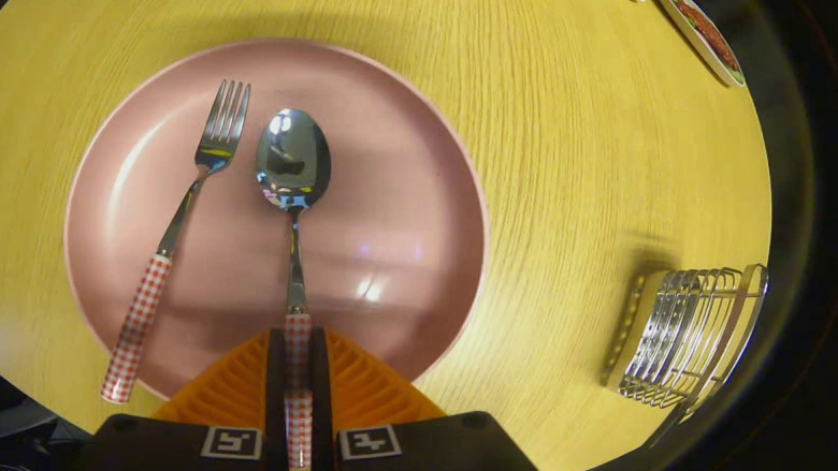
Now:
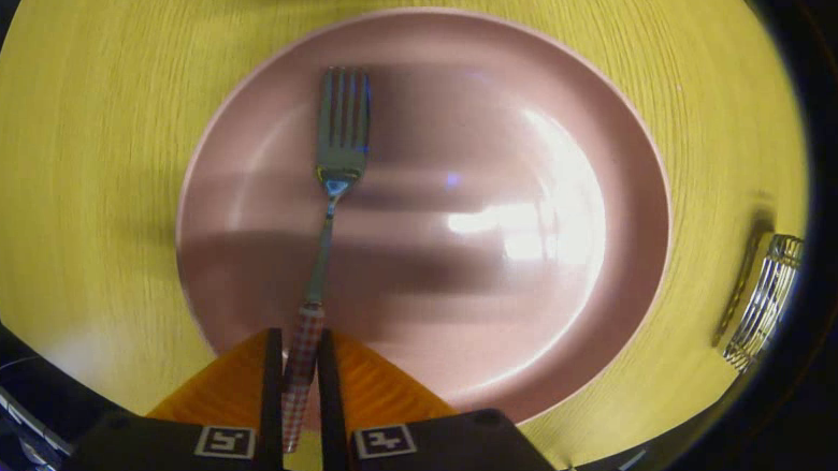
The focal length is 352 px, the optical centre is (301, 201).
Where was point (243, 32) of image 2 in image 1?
[173, 51]
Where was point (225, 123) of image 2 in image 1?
[131, 106]
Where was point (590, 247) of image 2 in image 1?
[414, 244]
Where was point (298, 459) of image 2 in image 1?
hidden
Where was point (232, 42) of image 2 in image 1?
[163, 55]
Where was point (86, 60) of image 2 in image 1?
[54, 49]
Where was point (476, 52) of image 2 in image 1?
[331, 78]
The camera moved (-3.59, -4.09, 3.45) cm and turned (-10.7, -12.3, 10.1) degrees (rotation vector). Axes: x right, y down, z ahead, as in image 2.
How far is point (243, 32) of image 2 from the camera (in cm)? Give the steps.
In image 1: (173, 51)
Lens distortion: too large to triangulate
Depth ≈ 17.0 cm
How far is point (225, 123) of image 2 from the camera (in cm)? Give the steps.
In image 1: (131, 106)
Lens distortion: too large to triangulate
Depth ≈ 14.1 cm
